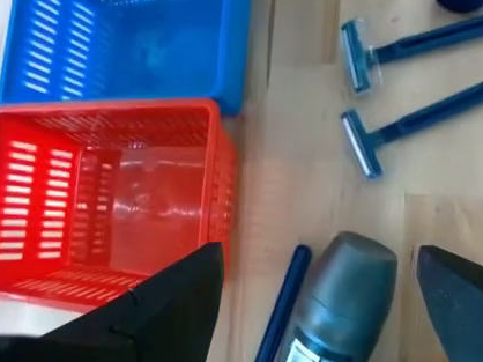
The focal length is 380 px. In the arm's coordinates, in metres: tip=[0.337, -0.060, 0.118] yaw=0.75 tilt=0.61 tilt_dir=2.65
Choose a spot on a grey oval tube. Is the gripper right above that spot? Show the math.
Grey oval tube: pixel (337, 307)
Spot straight below the gripper: (342, 267)
Gap right in the image ≈ -0.003 m
Gap up in the image ≈ -0.018 m
Image right, in the arm's axes = (cos(yaw), sin(yaw)) = (cos(0.75), sin(0.75)) = (0.732, 0.682)
Image up, in the arm's axes = (-sin(yaw), cos(yaw)) = (-0.682, 0.732)
Move = gap right * image right + gap up * image up = -0.003 * (0.732, 0.682) + (-0.018) * (-0.682, 0.732) = (0.010, -0.015) m
New position = tip + move = (0.337, -0.060) + (0.010, -0.015) = (0.347, -0.075) m
Distance to move = sqrt(0.010^2 + (-0.015)^2) = 0.018 m
Lined up (within 0.02 m)? 0.018 < 0.02, so yes
